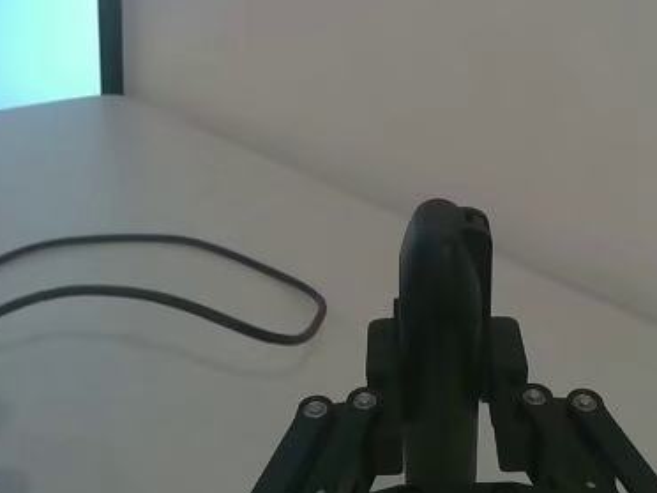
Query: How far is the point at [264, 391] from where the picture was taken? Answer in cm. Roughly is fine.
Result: Maybe 40 cm.
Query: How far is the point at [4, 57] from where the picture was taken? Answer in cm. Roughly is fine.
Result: Maybe 117 cm.
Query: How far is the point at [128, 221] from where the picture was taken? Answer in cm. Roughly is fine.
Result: Maybe 54 cm.
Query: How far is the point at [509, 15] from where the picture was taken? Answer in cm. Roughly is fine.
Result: Maybe 50 cm.
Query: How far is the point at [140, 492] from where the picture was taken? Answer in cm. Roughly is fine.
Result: Maybe 34 cm.
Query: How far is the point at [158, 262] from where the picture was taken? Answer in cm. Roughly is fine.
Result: Maybe 50 cm.
